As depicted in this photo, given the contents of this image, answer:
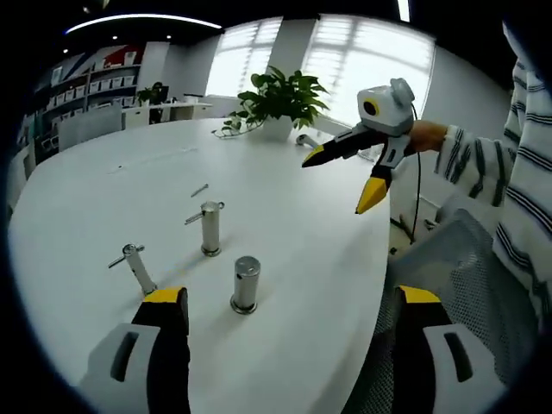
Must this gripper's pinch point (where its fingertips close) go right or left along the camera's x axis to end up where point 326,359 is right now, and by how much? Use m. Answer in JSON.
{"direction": "right", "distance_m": 0.033}

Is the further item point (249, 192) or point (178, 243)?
point (249, 192)

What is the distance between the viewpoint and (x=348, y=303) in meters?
0.19

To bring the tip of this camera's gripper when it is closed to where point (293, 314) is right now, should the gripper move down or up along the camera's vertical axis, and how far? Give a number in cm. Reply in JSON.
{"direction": "down", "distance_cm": 4.7}

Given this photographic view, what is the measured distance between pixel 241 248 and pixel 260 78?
30.64 inches

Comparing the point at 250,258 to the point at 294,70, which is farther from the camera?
the point at 294,70

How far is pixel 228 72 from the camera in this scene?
8.730 ft

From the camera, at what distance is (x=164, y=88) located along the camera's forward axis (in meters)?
2.12

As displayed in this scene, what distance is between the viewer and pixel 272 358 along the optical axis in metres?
0.12

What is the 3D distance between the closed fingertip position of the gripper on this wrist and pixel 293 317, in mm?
68

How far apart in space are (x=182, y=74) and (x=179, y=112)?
1877mm

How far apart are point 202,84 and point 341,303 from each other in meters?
4.48

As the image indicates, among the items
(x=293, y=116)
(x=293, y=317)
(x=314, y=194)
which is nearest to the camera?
(x=293, y=317)

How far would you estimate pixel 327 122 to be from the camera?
7.099ft

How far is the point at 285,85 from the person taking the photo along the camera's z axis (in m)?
0.69

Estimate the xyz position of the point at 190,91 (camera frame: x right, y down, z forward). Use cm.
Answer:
(-231.8, -282.0, 316.5)

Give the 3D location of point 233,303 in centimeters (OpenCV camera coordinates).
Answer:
(-5.3, 8.9, 15.5)

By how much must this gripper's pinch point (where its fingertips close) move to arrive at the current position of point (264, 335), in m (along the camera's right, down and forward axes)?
(-0.026, 0.057, 0.024)

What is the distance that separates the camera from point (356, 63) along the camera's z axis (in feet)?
5.48

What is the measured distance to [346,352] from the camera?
0.14 metres

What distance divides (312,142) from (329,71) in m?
1.92

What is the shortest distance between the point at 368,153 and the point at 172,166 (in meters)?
1.32

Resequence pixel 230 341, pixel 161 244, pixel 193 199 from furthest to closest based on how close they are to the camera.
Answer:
pixel 193 199 > pixel 161 244 > pixel 230 341

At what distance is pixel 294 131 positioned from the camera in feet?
4.02

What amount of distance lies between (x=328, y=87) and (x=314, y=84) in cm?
177.5

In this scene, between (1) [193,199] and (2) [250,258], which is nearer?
(2) [250,258]

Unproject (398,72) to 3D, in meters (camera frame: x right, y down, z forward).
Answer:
(1.381, -1.742, 1.479)
